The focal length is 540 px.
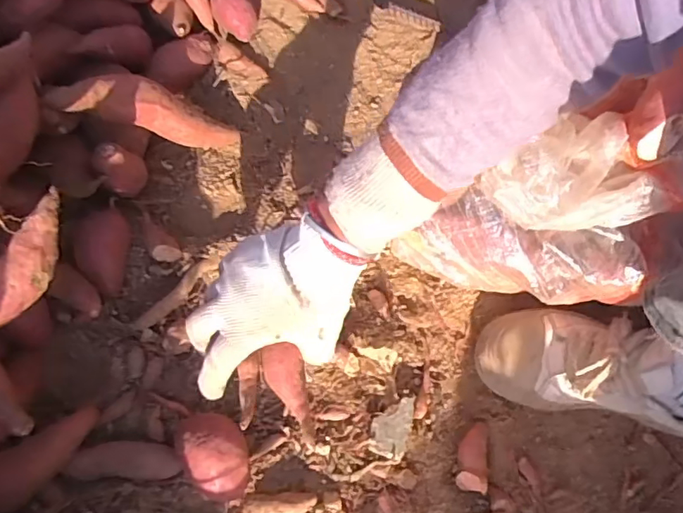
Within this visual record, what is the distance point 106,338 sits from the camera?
1.667ft

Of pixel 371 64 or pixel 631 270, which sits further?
pixel 371 64

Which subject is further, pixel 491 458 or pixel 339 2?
pixel 339 2

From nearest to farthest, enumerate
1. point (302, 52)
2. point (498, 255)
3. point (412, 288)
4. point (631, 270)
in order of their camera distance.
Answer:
point (631, 270) → point (498, 255) → point (412, 288) → point (302, 52)

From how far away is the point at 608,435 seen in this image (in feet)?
1.69

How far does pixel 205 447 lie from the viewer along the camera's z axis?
43.2 cm

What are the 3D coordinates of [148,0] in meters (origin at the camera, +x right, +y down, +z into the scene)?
(-0.209, -0.277, 0.581)

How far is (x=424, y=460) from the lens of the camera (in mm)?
501

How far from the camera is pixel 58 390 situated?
0.48 m

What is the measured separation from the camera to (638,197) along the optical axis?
1.280ft

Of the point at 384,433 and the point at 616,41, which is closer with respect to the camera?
the point at 616,41

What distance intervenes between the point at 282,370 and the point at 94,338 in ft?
0.70

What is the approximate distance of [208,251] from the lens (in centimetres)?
54.1

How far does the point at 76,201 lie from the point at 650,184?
0.50 metres

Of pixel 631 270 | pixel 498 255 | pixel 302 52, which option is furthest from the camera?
pixel 302 52

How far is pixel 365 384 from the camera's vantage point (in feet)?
1.68

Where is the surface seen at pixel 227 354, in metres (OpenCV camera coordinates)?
(-0.081, 0.070, 0.383)

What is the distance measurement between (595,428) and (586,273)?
0.18 m

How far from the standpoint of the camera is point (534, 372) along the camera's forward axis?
0.50 meters

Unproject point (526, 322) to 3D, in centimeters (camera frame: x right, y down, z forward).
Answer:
(18.1, 6.5, 52.7)

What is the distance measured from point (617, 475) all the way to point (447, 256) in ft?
0.85

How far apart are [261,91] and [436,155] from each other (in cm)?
35.6

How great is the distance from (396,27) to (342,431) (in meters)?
0.47
